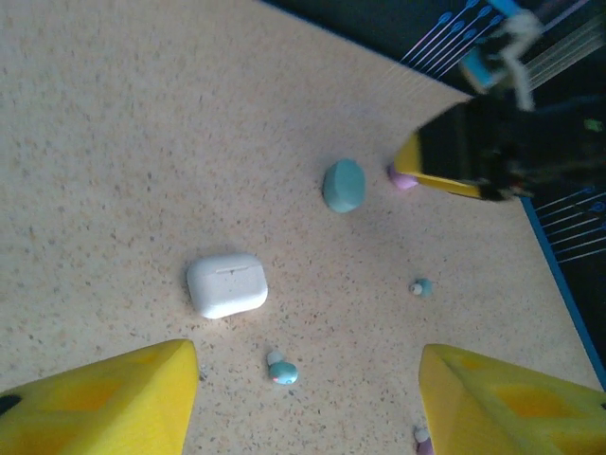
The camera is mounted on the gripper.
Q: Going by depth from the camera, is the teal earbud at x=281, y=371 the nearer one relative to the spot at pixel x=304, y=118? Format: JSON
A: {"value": true}
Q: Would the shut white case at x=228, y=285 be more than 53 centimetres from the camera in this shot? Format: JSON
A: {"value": false}
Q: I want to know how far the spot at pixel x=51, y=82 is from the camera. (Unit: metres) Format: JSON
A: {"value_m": 0.271}
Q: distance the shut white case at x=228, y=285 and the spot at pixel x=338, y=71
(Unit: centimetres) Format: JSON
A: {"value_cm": 36.2}
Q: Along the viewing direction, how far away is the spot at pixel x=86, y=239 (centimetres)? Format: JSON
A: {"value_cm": 24.4}
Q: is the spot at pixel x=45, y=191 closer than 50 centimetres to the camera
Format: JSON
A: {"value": true}
